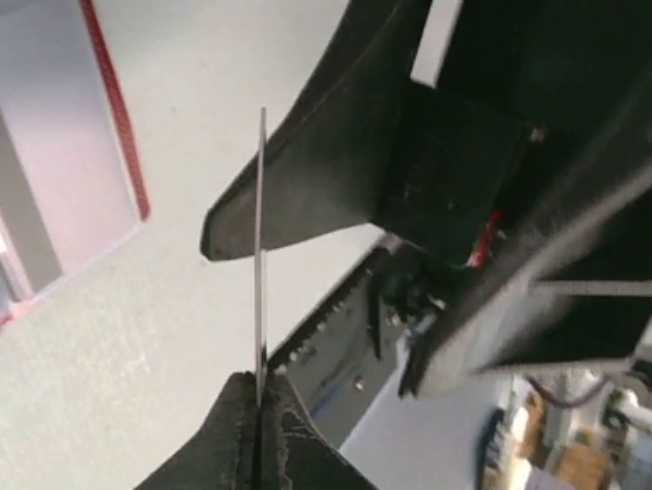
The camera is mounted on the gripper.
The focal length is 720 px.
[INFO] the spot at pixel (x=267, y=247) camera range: 8.2 in.
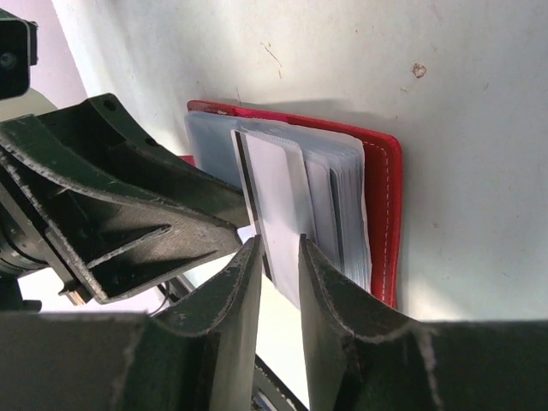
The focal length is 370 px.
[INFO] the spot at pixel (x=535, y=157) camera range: 3.2 in.
